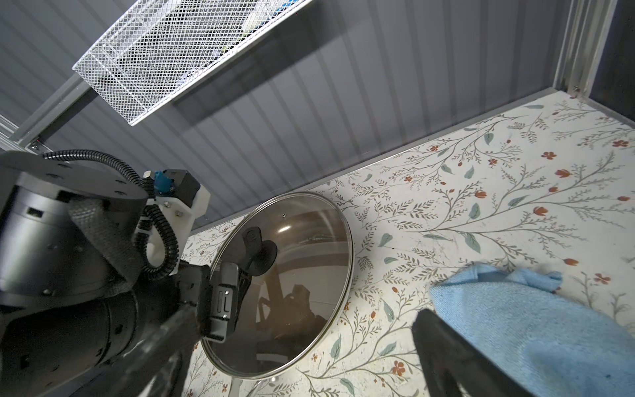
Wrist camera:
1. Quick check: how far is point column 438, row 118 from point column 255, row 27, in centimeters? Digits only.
41.6
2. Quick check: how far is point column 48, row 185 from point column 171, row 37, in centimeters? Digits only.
34.1
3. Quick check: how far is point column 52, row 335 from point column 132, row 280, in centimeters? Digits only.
3.8
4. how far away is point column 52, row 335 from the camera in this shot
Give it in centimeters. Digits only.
11.7
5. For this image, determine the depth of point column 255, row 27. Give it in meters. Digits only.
0.324
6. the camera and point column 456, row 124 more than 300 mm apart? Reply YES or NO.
YES
